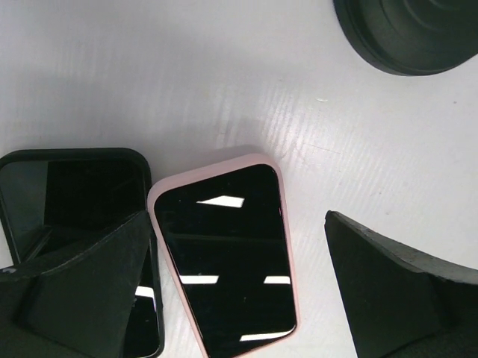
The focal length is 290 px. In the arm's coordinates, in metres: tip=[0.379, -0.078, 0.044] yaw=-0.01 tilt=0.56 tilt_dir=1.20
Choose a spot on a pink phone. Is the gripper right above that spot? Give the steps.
Pink phone: pixel (218, 214)
Spot straight below the gripper: (229, 200)
Gap right in the image ≈ -0.007 m
Gap up in the image ≈ -0.009 m
Image right, in the arm's axes = (cos(yaw), sin(yaw)) = (cos(-0.01), sin(-0.01)) = (1.000, -0.010)
Image up, in the arm's axes = (-sin(yaw), cos(yaw)) = (0.010, 1.000)
Move = gap right · image right + gap up · image up = -0.007 · (1.000, -0.010) + (-0.009) · (0.010, 1.000) = (-0.007, -0.009) m
Goal = tip + move = (0.379, -0.078) + (-0.007, -0.009) = (0.372, -0.087) m
Length of the move = √((-0.007)² + (-0.009)²) = 0.011 m
Lined up (within 0.02 m)? 0.011 < 0.02, so yes
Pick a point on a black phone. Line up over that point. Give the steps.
Black phone: pixel (62, 194)
Spot straight below the gripper: (229, 200)
Gap right in the image ≈ -0.088 m
Gap up in the image ≈ 0.010 m
Image right, in the arm's axes = (cos(yaw), sin(yaw)) = (cos(-0.01), sin(-0.01)) = (1.000, -0.010)
Image up, in the arm's axes = (-sin(yaw), cos(yaw)) = (0.010, 1.000)
Move = gap right · image right + gap up · image up = -0.088 · (1.000, -0.010) + 0.010 · (0.010, 1.000) = (-0.088, 0.011) m
Goal = tip + move = (0.379, -0.078) + (-0.088, 0.011) = (0.291, -0.067) m
Length of the move = √((-0.088)² + 0.011²) = 0.089 m
Lined up before moving (within 0.02 m)? 0.089 ≥ 0.02, so no
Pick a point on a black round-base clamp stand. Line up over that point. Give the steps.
Black round-base clamp stand: pixel (408, 37)
Spot straight below the gripper: (229, 200)
Gap right in the image ≈ 0.095 m
Gap up in the image ≈ 0.087 m
Image right, in the arm's axes = (cos(yaw), sin(yaw)) = (cos(-0.01), sin(-0.01)) = (1.000, -0.010)
Image up, in the arm's axes = (-sin(yaw), cos(yaw)) = (0.010, 1.000)
Move = gap right · image right + gap up · image up = 0.095 · (1.000, -0.010) + 0.087 · (0.010, 1.000) = (0.096, 0.086) m
Goal = tip + move = (0.379, -0.078) + (0.096, 0.086) = (0.475, 0.008) m
Length of the move = √(0.096² + 0.086²) = 0.129 m
Lined up before moving (within 0.02 m)? 0.129 ≥ 0.02, so no
